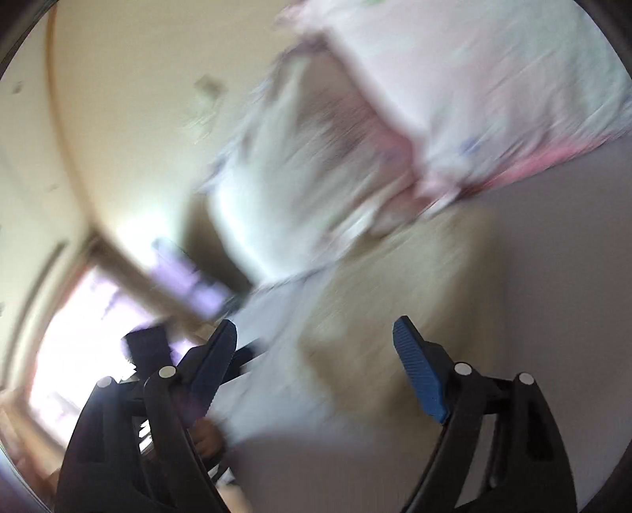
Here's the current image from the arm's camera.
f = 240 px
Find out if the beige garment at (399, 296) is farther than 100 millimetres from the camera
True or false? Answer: true
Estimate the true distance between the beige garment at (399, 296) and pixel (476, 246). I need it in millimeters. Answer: Looks like 103 millimetres.
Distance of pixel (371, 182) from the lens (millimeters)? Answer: Somewhere near 347 millimetres.
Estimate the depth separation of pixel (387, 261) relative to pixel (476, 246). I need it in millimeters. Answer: By about 116 millimetres.
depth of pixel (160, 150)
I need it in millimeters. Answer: The camera is 687 millimetres from pixel (160, 150).
